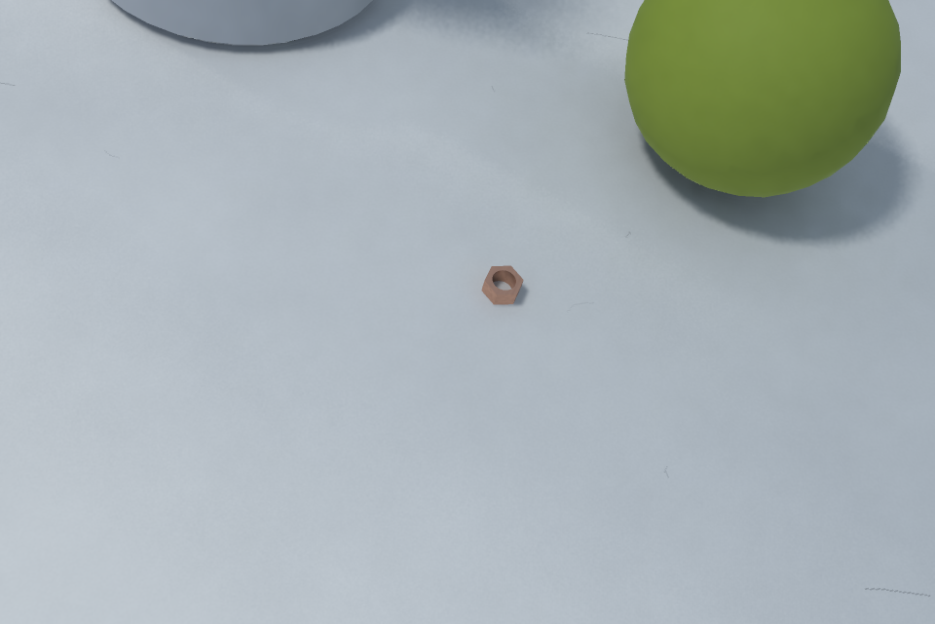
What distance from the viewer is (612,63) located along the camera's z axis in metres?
0.33

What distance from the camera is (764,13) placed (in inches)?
9.75

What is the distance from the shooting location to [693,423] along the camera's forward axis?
0.832ft

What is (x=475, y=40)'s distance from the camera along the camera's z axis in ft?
1.06

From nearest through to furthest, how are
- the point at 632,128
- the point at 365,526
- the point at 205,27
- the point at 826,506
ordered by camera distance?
the point at 365,526 < the point at 826,506 < the point at 205,27 < the point at 632,128

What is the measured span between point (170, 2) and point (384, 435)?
0.487ft

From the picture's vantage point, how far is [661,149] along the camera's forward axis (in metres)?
0.28

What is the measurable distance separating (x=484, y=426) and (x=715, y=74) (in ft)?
0.36

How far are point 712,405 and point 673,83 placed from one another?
0.288 ft

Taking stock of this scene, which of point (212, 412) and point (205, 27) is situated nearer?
point (212, 412)

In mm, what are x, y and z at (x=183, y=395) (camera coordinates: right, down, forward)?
(-69, 20, 234)

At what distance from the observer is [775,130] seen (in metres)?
0.26

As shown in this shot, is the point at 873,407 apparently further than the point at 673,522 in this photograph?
Yes

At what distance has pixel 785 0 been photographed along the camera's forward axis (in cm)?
24.8

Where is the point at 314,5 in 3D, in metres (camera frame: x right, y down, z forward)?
(-0.047, -0.094, 0.296)

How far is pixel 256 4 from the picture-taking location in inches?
11.28

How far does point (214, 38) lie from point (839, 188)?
204mm
